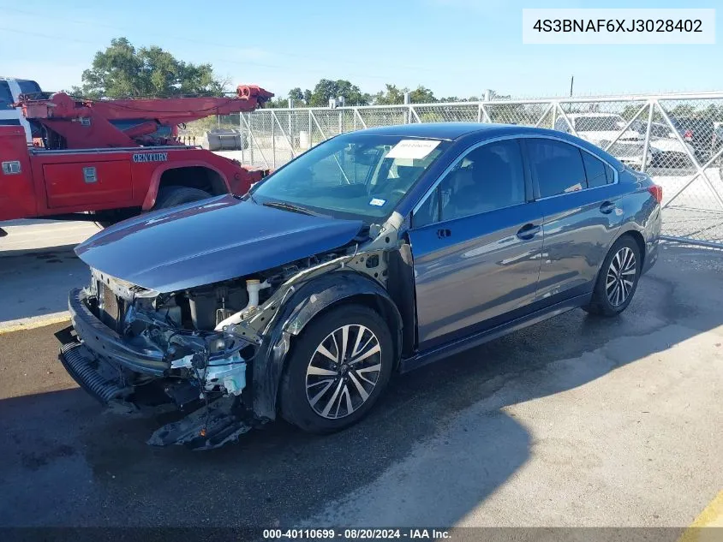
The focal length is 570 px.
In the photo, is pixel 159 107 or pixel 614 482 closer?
pixel 614 482

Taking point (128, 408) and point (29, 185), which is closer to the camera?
point (128, 408)

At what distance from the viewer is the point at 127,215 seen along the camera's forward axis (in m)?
8.17

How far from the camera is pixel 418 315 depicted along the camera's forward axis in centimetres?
363

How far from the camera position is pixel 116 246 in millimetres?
3520

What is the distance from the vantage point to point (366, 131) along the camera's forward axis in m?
4.71

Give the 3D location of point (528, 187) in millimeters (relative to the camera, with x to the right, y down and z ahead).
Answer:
(1237, -617, 4267)

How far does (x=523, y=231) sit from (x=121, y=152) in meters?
5.52

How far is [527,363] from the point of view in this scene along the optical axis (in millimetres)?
4477

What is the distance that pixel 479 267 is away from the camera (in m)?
3.86

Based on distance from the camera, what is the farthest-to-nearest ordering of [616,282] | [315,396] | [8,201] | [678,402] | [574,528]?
[8,201]
[616,282]
[678,402]
[315,396]
[574,528]

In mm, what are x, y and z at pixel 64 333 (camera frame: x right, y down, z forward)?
(-1996, 420, 3862)

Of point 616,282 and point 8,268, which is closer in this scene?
point 616,282

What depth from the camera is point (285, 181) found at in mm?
4511

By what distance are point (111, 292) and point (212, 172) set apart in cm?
526

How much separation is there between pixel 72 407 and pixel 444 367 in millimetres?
2617

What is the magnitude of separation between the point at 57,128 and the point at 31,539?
671cm

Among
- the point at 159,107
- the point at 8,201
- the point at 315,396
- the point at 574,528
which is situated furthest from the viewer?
the point at 159,107

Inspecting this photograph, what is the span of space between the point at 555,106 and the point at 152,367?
8316mm

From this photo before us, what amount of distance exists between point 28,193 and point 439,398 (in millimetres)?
5545

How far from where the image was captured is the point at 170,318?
320 centimetres

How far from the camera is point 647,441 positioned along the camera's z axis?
3.48 meters

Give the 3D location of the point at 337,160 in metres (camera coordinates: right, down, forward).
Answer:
(-0.18, -0.87, 4.50)
